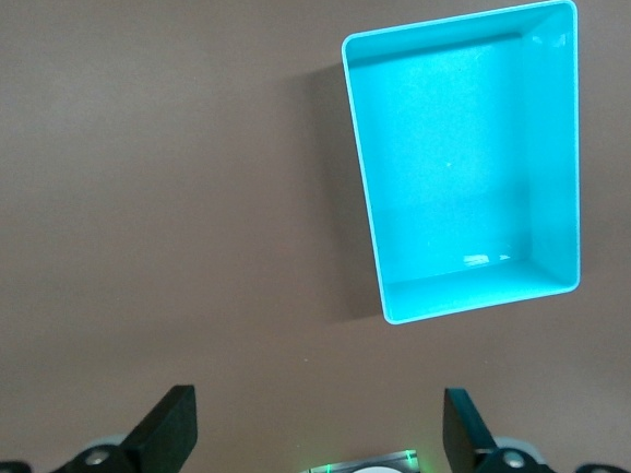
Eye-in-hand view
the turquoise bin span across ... 0.253 meters.
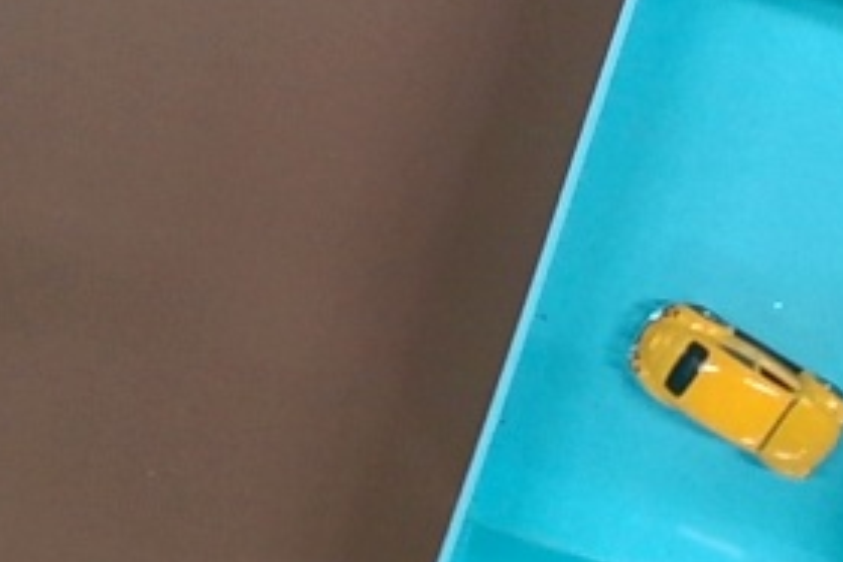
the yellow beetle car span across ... 0.046 meters.
